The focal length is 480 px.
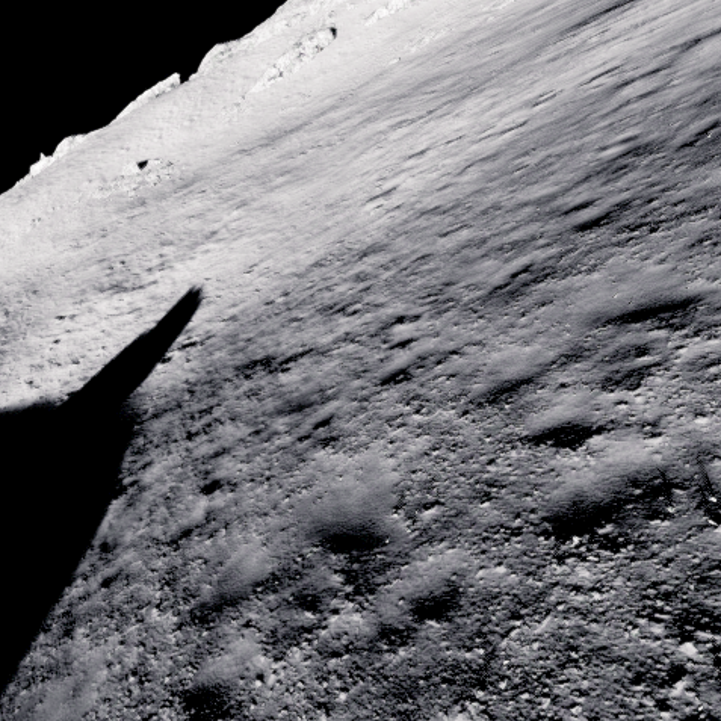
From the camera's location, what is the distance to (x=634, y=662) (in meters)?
3.07

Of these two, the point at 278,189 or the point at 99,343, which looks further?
the point at 278,189

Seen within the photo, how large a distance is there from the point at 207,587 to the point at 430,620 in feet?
10.6

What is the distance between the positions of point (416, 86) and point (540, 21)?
893 centimetres

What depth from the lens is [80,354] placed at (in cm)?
2588

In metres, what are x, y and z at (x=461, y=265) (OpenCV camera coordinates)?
(2.08, -2.01, 10.06)

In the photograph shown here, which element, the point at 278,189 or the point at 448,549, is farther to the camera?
the point at 278,189

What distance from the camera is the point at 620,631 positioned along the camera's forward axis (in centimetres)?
324

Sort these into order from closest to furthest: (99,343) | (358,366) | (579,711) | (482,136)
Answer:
(579,711)
(358,366)
(482,136)
(99,343)

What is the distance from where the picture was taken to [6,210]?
60916 mm

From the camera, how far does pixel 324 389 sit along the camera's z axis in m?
9.14

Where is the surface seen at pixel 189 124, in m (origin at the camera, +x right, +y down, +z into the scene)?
(-21.75, -30.05, 58.33)

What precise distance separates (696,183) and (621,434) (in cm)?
505

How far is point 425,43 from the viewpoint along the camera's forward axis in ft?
151

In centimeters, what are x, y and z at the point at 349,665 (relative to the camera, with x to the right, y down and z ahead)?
(-10, 243, 406)

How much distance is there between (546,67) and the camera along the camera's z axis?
20290mm

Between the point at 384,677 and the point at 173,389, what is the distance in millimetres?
14105

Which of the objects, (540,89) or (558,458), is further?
(540,89)

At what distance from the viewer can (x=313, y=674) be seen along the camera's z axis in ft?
13.7

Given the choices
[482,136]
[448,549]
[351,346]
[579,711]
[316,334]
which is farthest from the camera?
[482,136]

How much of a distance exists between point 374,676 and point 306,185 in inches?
1127

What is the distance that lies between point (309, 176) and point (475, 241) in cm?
2205

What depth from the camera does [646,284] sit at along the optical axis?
6.02m
